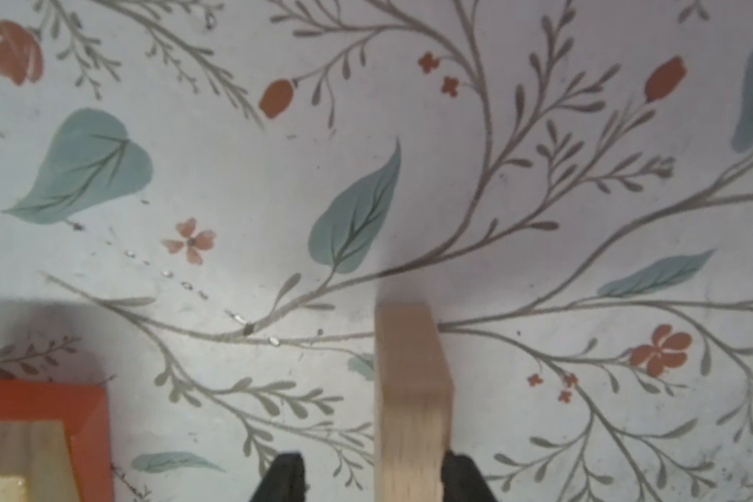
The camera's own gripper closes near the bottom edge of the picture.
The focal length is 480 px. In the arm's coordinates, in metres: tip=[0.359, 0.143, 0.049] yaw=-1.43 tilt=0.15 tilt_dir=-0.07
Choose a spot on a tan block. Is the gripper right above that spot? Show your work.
Tan block: pixel (412, 445)
Spot straight below the gripper: (365, 369)
Error right in the image ≈ 0.009 m
Error up in the image ≈ 0.005 m, after correcting for the viewing angle (in raw pixels, the point is below the landing spot)
Image right, in the arm's axes = (cos(yaw), sin(yaw)) = (cos(-1.43), sin(-1.43)) = (0.140, -0.990)
Image up, in the arm's axes = (-sin(yaw), cos(yaw)) = (0.990, 0.140)
Move = error right · image right + error up · image up = 0.009 · (0.140, -0.990) + 0.005 · (0.990, 0.140) = (0.006, -0.008) m
Goal = tip + move = (0.359, 0.143) + (0.006, -0.008) = (0.365, 0.135) m
Length of the move = √(0.006² + (-0.008)²) = 0.010 m
Lined up (within 0.02 m)? 0.010 < 0.02, so yes
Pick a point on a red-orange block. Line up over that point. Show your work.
Red-orange block: pixel (41, 412)
Spot straight below the gripper: (365, 369)
Error right in the image ≈ -0.077 m
Error up in the image ≈ -0.002 m
Image right, in the arm's axes = (cos(yaw), sin(yaw)) = (cos(-1.43), sin(-1.43)) = (0.140, -0.990)
Image up, in the arm's axes = (-sin(yaw), cos(yaw)) = (0.990, 0.140)
Move = error right · image right + error up · image up = -0.077 · (0.140, -0.990) + (-0.002) · (0.990, 0.140) = (-0.013, 0.076) m
Goal = tip + move = (0.359, 0.143) + (-0.013, 0.076) = (0.346, 0.219) m
Length of the move = √((-0.013)² + 0.076²) = 0.077 m
Lined up before the move (within 0.02 m)? 0.077 ≥ 0.02, so no
